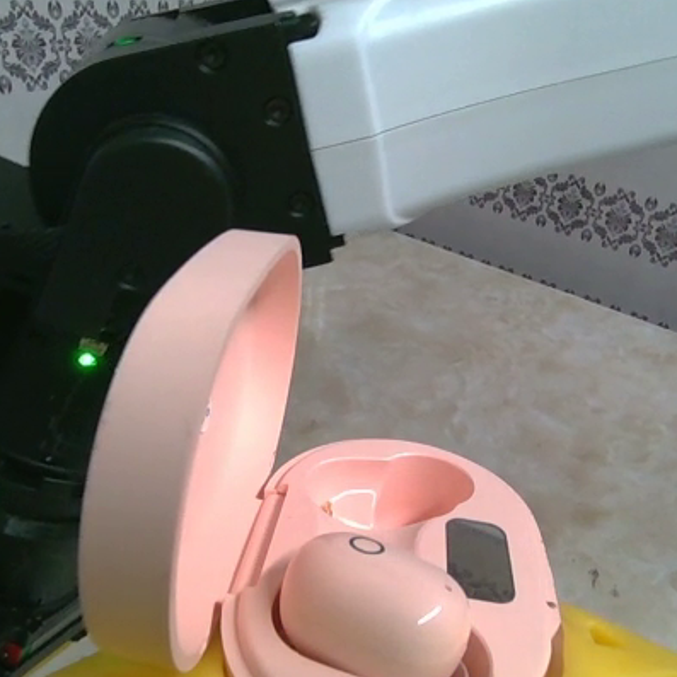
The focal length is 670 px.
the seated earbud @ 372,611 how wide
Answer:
About 1.3 centimeters.
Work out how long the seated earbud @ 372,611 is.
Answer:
About 2.1 centimeters.
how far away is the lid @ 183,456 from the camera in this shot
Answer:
About 5.3 centimeters.
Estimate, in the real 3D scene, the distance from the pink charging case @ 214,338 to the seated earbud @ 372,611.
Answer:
About 3.1 centimeters.
